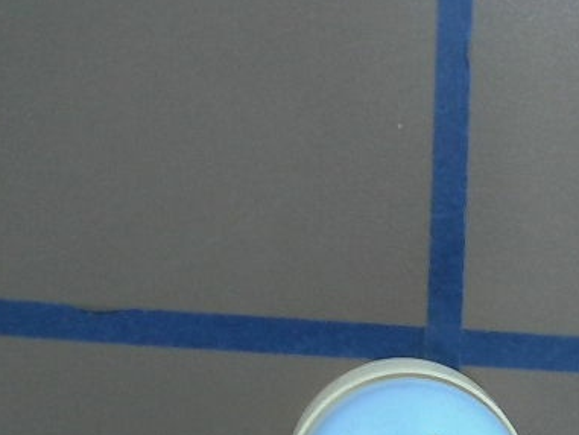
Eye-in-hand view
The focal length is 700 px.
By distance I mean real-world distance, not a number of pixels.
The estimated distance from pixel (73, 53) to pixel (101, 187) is 0.038 m.
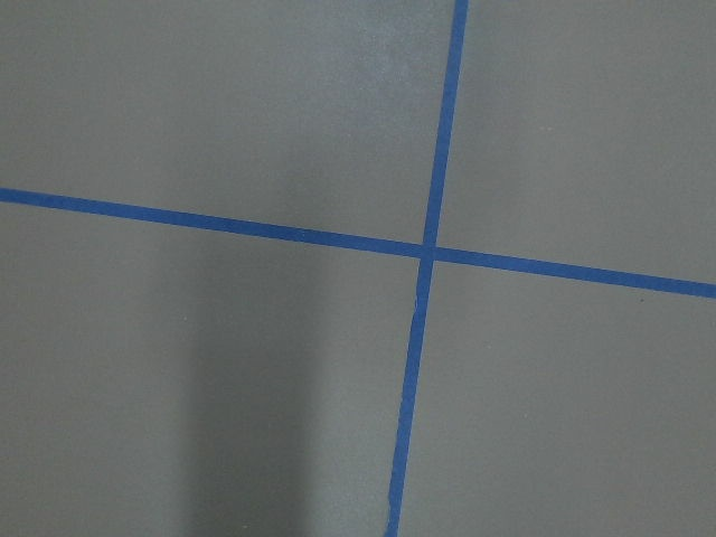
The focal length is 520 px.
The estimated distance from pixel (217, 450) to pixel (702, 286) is 0.389 m.
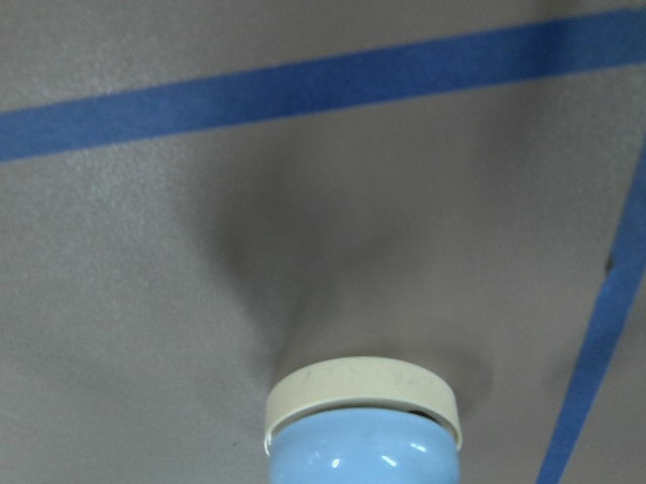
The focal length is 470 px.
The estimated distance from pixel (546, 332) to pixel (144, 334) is 0.134 m.
